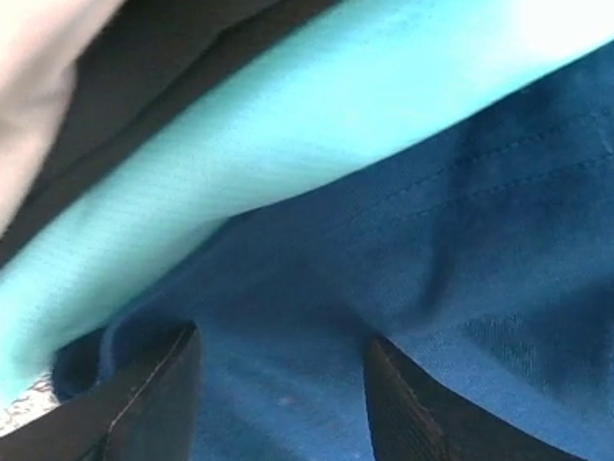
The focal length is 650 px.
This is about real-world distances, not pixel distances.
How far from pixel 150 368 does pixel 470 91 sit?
7.1 cm

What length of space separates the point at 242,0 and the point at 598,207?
7.5cm

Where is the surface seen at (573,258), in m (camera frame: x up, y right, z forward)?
(-0.005, 0.051, 0.125)

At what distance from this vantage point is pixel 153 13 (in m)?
0.09

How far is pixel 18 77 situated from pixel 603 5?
0.08 metres

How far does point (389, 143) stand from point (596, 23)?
0.108 ft

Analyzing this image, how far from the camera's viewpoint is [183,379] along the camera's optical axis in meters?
0.13

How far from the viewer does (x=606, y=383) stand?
13.9 cm

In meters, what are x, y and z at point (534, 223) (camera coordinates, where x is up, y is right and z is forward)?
(0.001, 0.043, 0.124)

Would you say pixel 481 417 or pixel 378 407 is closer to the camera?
pixel 481 417

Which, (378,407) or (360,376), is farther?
(360,376)

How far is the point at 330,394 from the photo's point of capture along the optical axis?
15.1 centimetres

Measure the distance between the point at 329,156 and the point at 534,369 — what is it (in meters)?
0.07

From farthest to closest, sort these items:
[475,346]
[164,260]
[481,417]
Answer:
[475,346] > [164,260] > [481,417]

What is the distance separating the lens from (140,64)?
0.09 meters

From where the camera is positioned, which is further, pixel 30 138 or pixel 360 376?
pixel 360 376

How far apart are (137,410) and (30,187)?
0.04 metres

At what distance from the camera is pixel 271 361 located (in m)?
0.14

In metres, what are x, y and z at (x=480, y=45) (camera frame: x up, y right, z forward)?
(0.026, 0.025, 0.094)

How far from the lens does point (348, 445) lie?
0.16 meters

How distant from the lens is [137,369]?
0.369 feet

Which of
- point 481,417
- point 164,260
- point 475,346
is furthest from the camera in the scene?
point 475,346

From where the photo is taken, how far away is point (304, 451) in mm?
164
